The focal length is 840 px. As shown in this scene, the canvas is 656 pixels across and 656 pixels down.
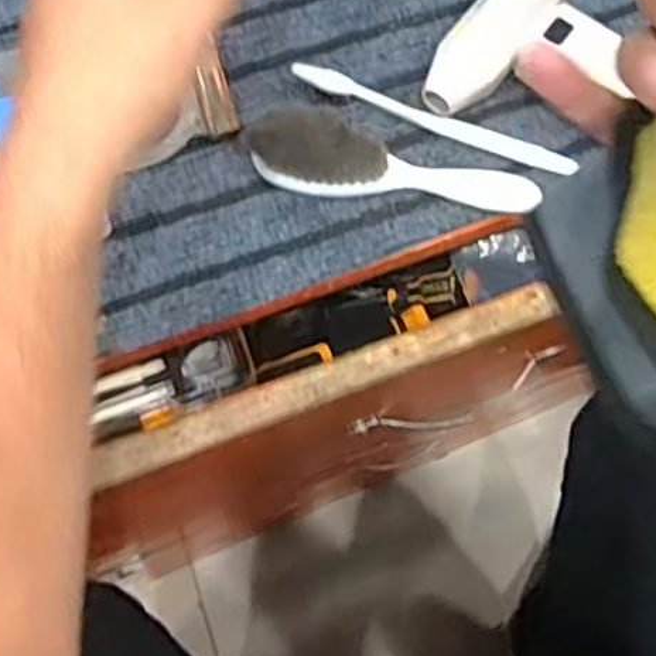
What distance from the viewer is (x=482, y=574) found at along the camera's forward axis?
1.111 m

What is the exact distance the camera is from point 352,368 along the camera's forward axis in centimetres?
40.3

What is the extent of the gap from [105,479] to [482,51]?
27.2 cm

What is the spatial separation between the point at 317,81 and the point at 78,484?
0.232 metres

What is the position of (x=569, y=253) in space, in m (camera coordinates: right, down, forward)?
(0.083, -0.026, 0.281)

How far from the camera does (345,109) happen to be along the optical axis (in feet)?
1.429

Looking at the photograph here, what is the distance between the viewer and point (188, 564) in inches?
44.98

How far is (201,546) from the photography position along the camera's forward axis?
114.6 cm

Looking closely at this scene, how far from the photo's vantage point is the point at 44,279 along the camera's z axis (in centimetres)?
27.9

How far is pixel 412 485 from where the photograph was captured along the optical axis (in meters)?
1.134

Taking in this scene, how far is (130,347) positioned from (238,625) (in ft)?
2.594

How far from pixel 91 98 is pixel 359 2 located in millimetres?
237

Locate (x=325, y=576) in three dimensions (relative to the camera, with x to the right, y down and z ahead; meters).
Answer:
(0.002, 0.295, 1.109)

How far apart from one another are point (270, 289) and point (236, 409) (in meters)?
0.058

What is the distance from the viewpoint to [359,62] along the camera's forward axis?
1.465ft

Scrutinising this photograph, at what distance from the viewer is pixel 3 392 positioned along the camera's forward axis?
28.0 centimetres

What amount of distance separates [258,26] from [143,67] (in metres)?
0.200

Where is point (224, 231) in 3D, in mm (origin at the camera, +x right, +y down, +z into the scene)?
(-51, -50, 421)
